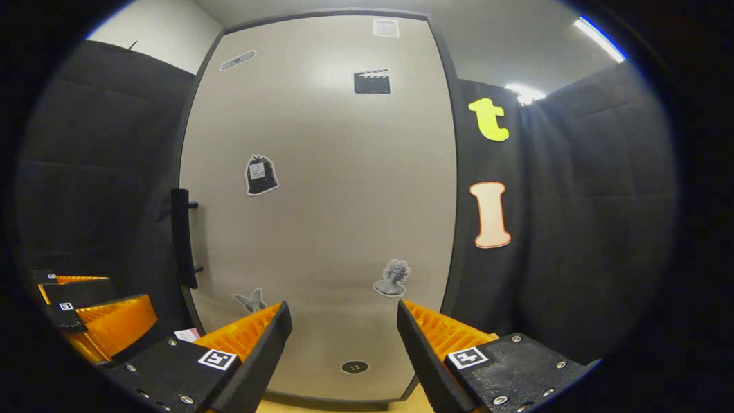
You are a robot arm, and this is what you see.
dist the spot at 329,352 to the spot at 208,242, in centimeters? 24.1 centimeters.
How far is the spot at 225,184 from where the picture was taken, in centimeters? 22.9 centimeters.
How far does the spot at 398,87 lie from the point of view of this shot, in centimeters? 22.6 centimeters.
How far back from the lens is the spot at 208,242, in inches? 9.1 inches.
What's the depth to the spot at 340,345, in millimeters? 241 millimeters.
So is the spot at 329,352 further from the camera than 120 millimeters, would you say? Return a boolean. True
